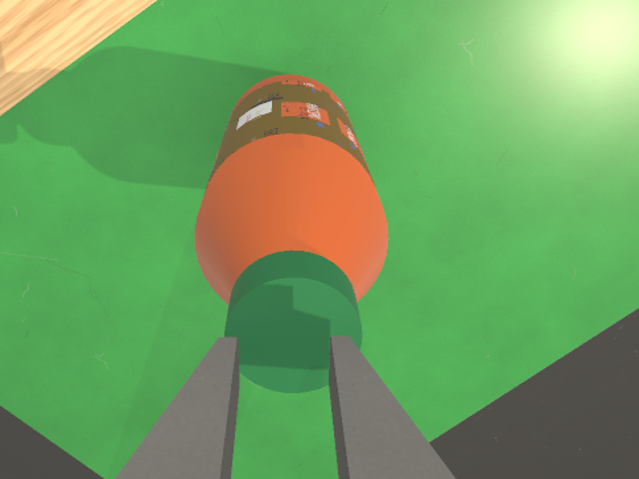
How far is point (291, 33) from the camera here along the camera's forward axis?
0.262 metres

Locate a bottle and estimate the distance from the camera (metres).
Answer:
(291, 224), 0.150 metres

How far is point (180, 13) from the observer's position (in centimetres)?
25.6

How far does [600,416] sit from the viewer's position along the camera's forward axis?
1323 mm

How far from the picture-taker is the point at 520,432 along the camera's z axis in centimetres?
133.2

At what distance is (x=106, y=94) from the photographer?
0.878 ft

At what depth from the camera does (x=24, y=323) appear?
0.313m

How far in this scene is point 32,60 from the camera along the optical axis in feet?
0.853

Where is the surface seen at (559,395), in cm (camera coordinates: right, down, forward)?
(49.4, 32.2, 129.4)

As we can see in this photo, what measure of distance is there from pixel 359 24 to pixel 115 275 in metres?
0.165

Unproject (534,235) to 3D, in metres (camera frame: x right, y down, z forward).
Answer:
(0.104, -0.002, 0.307)

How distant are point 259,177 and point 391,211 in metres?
0.145

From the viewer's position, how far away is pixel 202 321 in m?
0.318

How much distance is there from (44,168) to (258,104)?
11.8cm
